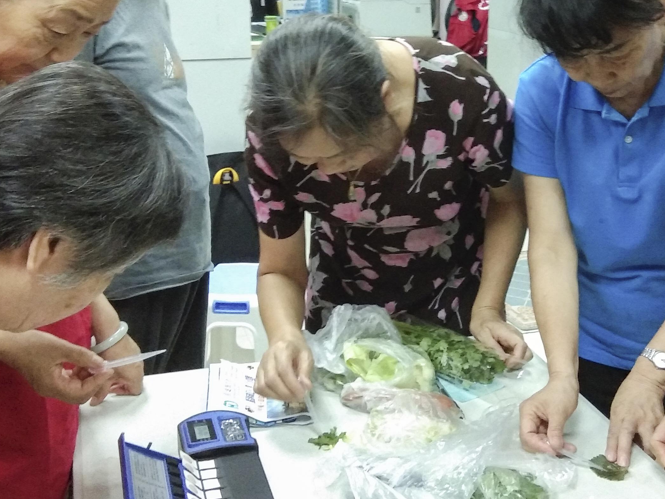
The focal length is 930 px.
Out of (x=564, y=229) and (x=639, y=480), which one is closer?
(x=639, y=480)

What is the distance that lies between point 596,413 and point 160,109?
119cm

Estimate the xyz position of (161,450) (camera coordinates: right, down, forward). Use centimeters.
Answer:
(-24, 29, 139)

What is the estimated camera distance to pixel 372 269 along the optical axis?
1763 millimetres

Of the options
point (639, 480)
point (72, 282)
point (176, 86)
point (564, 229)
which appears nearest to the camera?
point (72, 282)

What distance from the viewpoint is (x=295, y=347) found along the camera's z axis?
1.54 meters

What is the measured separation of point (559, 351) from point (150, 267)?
1.09 meters

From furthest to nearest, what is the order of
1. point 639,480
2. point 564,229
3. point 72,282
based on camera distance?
point 564,229 > point 639,480 > point 72,282

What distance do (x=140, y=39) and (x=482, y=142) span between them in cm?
84

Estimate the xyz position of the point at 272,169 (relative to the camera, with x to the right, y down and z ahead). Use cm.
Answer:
(-10, -14, 163)

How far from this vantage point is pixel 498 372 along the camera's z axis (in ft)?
5.21

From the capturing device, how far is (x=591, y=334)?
1636 mm

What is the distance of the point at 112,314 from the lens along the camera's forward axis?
1679mm

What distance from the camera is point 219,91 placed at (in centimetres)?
415

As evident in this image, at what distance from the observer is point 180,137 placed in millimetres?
2205

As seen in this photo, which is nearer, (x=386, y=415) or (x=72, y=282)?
(x=72, y=282)

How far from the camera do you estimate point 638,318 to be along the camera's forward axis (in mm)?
1557

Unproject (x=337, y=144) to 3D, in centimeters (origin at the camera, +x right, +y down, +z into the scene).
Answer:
(1, -16, 142)

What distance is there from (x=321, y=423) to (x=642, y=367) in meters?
0.50

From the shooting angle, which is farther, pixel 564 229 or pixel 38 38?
pixel 564 229

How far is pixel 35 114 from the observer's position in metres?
0.93

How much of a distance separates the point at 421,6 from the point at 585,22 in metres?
4.27

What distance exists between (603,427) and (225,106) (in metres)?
3.03
